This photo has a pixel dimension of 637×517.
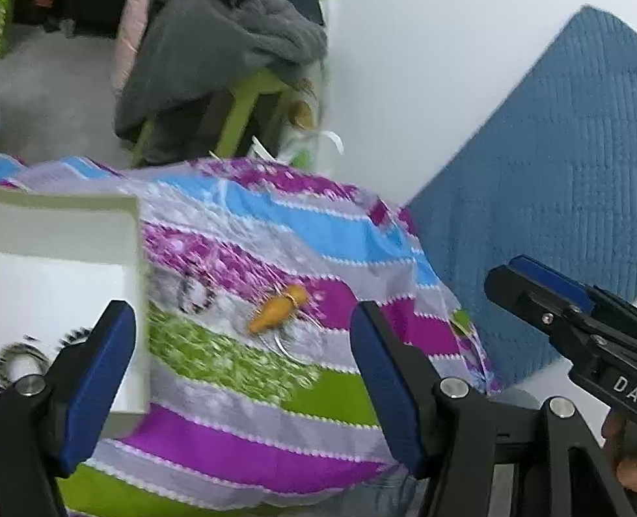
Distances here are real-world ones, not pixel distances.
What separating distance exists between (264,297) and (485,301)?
1.068 ft

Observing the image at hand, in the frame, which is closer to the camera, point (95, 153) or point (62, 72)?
point (95, 153)

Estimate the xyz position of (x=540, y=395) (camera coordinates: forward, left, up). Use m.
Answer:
(0.492, -0.327, -0.204)

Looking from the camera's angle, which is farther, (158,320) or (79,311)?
(158,320)

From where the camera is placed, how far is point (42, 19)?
3.583 ft

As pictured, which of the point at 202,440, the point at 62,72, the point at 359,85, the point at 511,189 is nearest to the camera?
the point at 202,440

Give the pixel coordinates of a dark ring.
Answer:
(17,353)

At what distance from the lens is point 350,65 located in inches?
34.62

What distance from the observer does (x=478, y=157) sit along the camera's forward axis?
564 mm

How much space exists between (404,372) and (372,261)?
0.457 metres

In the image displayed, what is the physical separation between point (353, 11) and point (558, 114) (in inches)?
24.25

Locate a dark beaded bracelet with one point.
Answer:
(195, 295)

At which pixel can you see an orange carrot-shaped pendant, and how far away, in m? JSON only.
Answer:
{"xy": [280, 309], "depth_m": 0.410}

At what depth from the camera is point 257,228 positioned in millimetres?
490

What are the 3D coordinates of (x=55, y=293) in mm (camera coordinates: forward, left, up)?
(314, 240, -40)

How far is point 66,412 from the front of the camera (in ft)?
0.213

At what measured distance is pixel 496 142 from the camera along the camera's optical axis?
1.770ft

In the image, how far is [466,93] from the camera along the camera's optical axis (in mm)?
613

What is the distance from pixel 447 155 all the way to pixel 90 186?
564mm

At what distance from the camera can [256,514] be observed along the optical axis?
341 mm
